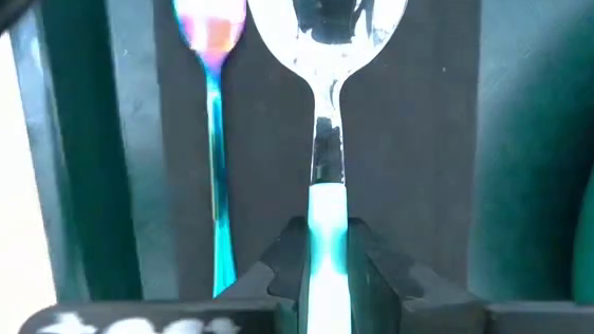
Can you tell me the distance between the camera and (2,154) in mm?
122

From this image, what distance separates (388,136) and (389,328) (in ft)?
0.296

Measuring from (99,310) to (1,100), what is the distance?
0.409ft

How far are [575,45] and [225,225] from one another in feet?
0.552

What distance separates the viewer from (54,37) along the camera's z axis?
11.0 centimetres

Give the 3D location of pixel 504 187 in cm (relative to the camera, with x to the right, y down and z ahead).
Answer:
(9.4, 0.9, 15.4)

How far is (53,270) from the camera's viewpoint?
115 millimetres

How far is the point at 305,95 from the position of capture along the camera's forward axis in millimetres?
134

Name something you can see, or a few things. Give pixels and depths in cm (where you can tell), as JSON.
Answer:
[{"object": "narrow black napkin", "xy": [403, 141], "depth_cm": 14.5}, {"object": "spoon", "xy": [327, 45]}, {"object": "fork", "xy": [212, 108], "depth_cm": 13.0}]

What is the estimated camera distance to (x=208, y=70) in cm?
12.8

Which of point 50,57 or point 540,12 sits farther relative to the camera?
point 540,12

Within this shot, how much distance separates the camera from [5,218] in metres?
0.125

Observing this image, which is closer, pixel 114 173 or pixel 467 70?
pixel 114 173

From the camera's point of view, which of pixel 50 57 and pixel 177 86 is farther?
pixel 177 86

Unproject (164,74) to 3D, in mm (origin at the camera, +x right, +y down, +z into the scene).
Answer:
(-49, -34, 127)

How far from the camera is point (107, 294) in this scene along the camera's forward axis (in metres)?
0.123

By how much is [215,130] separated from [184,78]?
22 mm

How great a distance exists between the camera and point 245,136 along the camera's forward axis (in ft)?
0.442
